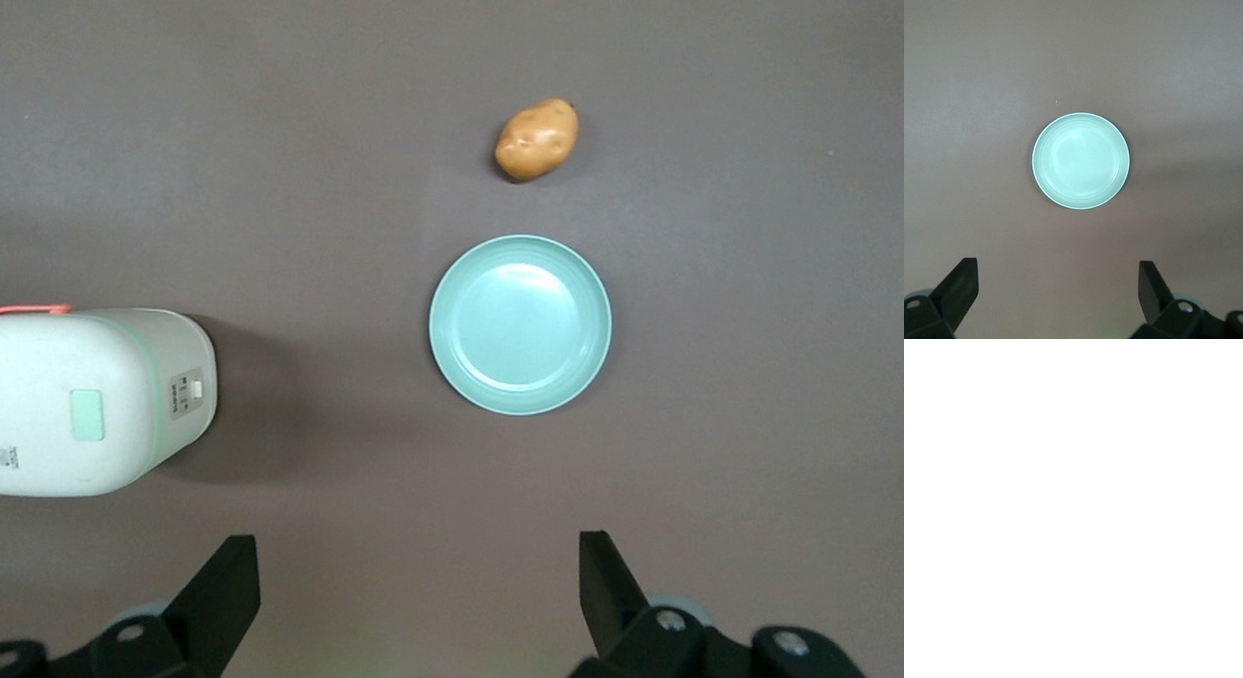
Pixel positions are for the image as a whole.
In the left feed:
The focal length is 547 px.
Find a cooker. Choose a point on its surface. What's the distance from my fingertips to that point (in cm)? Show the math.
Where the fingertips would meet: pixel (424, 527), depth ≈ 15.5 cm
Cooker: pixel (101, 403), depth ≈ 45.4 cm
Forward = object depth − fingertip depth = 45.4 − 15.5 = 29.9 cm
Right of the fingertips ≈ -29.1 cm
Down from the fingertips ≈ 0.0 cm
Distance = √(forward² + right² + down²) = √(29.9² + (-29.1)² + 0.0²) = 41.7 cm
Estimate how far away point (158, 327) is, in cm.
53.1
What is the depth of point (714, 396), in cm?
62.1
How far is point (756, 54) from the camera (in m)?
0.580
